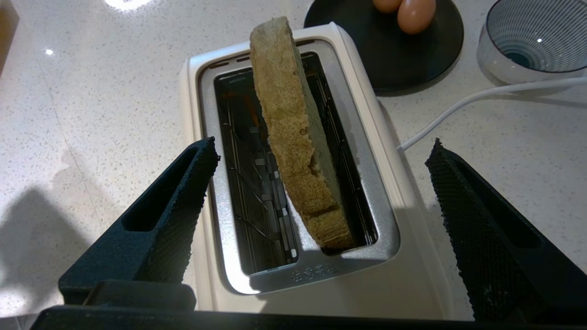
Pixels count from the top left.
| estimated depth of the bread at 293,138 | 4.2 inches |
| the point at 227,266 observed depth | 5.4 inches |
| the point at 572,292 range from camera | 2.6 inches |
